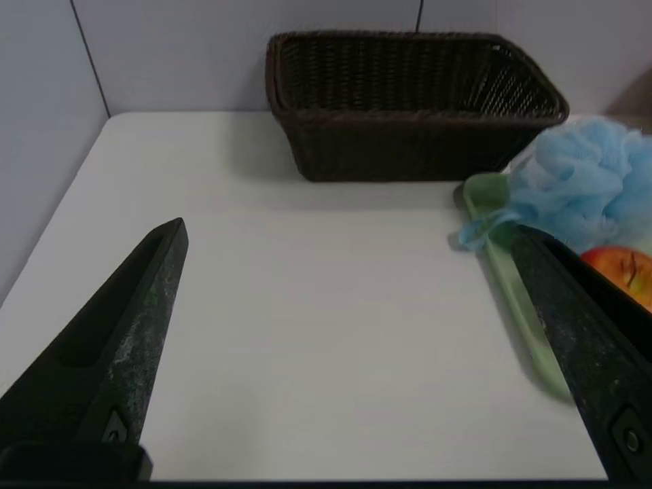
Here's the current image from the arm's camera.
distance camera the spot at x=587, y=309
In inches, please. Roughly is fine. Digits only.

4

Looking at this photo, would you say the spot at x=451, y=185 is nearer to the camera than the spot at x=644, y=423? (yes/no)

No.

Which one is closer to the lens, the spot at x=183, y=161 or the spot at x=363, y=318, in this image?

spot at x=363, y=318

Estimate the distance between the camera and the spot at x=472, y=164. In inches, please. Roughly is fine. Digits only.

19

How far is the spot at x=640, y=111 from me, looking through this camera? In inches, please. Roughly is fine. Digits only.

25

How far is the spot at x=587, y=309 away from the spot at x=644, y=423? In inches, please. Roughly is fine. Digits only.

1

